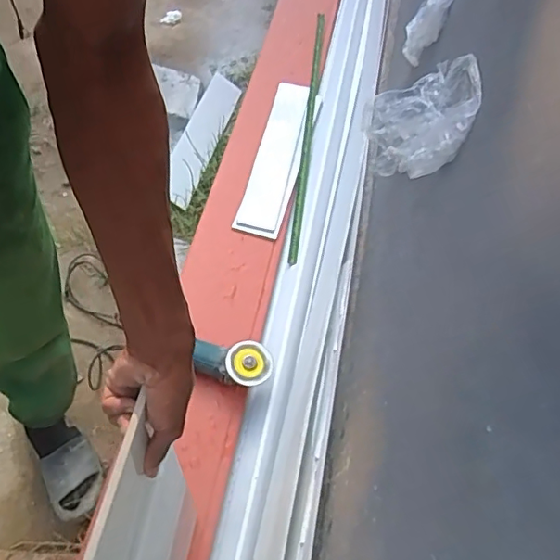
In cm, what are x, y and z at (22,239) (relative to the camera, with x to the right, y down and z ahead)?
(-32.4, -5.1, 65.2)

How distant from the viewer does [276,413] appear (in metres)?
1.121

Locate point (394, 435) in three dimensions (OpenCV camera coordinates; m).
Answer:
(0.146, 0.202, 0.746)

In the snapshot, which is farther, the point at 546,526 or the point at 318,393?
the point at 318,393

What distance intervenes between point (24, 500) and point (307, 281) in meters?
0.779

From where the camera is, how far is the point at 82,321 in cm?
136.1

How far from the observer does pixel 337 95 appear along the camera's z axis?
5.601 ft

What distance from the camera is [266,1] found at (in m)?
2.221

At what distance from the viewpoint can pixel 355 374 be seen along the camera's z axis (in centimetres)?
111.5

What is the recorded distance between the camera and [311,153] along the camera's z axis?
61.68 inches

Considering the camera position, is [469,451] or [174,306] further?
[469,451]

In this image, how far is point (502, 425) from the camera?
1.577ft

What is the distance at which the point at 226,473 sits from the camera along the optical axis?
1078 mm

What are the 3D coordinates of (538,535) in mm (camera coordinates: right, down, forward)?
(172, 172, 400)

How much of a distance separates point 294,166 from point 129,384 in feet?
3.677

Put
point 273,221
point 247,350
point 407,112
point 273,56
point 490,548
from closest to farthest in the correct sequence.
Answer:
point 490,548 < point 407,112 < point 247,350 < point 273,221 < point 273,56

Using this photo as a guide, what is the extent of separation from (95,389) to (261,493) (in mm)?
480

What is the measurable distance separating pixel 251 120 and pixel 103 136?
4.358 feet

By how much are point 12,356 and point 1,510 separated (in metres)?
0.463

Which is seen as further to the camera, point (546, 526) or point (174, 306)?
point (174, 306)

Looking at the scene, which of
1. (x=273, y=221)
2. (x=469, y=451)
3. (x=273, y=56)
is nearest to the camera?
(x=469, y=451)

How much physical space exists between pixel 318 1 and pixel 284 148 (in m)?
0.845

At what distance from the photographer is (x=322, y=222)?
141.8 cm
